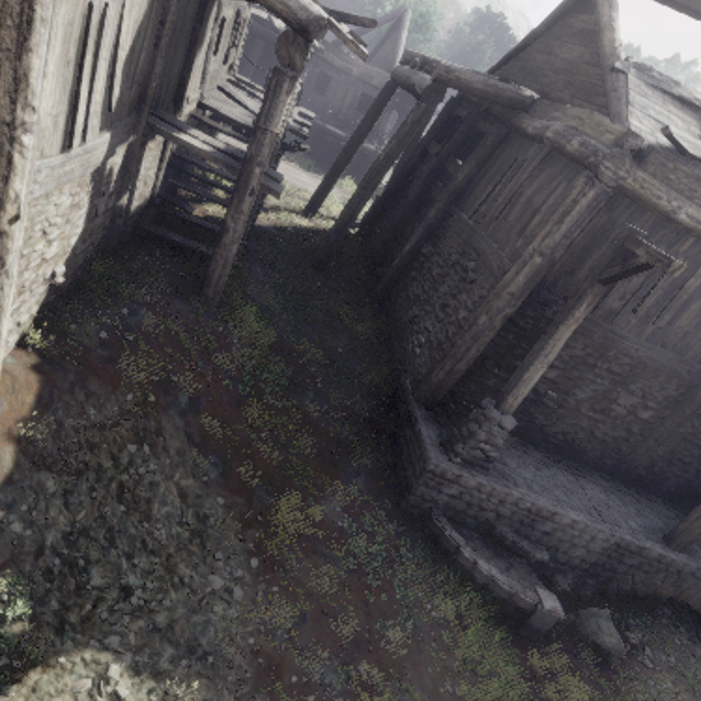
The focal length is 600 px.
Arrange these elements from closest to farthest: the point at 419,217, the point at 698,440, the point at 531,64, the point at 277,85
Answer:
the point at 277,85 → the point at 698,440 → the point at 531,64 → the point at 419,217

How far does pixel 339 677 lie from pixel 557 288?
321 inches

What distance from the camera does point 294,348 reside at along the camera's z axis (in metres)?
13.2

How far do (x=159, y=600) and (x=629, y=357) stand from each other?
1031cm

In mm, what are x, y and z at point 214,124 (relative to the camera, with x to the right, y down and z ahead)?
(-3303, -5333, 14111)

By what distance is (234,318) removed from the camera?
37.7 ft

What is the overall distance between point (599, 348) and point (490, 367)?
6.95ft

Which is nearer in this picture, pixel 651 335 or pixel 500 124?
pixel 651 335

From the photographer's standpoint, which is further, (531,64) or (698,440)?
(531,64)

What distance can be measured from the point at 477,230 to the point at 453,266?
0.92 meters

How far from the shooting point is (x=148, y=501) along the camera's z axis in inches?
326

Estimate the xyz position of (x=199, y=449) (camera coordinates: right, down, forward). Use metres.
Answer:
(-2.51, 1.63, 9.47)

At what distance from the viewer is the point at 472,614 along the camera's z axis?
1008 centimetres

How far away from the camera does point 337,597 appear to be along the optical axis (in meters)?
9.19

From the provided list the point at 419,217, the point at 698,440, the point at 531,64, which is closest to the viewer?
the point at 698,440

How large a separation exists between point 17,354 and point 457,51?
6350 centimetres

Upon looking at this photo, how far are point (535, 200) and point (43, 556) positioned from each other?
10782mm

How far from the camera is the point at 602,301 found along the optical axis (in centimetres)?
1246

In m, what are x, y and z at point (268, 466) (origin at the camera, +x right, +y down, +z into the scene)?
(-1.49, 2.05, 10.34)

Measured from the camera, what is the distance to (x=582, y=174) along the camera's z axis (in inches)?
463

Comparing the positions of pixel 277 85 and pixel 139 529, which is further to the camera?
pixel 277 85

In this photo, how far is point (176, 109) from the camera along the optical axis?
1202 centimetres

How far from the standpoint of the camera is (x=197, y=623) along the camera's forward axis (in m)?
7.62
